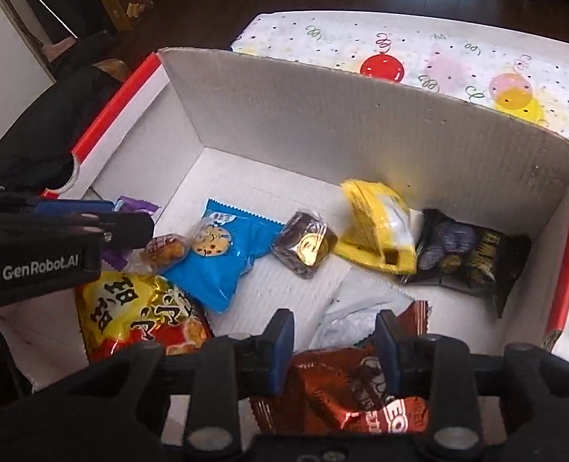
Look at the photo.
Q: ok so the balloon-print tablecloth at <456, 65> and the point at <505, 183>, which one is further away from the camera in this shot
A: the balloon-print tablecloth at <456, 65>
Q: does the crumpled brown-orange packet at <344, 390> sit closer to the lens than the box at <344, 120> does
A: yes
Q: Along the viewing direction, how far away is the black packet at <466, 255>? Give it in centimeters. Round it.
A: 23 centimeters
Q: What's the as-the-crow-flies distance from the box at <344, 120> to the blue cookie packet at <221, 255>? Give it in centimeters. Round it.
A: 11 centimeters
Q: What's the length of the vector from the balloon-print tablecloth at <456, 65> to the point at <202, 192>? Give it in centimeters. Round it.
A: 26 centimeters
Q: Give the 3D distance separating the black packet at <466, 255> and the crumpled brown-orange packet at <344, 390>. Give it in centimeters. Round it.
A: 12 centimeters
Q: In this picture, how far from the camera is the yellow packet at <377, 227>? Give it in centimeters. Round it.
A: 24 centimeters
